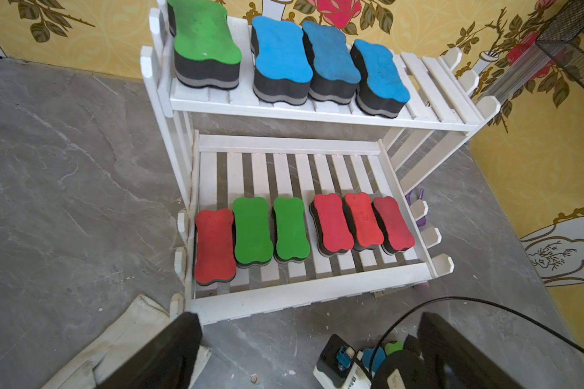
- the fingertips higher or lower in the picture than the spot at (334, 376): higher
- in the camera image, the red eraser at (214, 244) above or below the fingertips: above
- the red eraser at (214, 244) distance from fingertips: 6.4 inches
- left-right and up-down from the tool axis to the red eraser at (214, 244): left 3.6 inches / down 2.2 inches
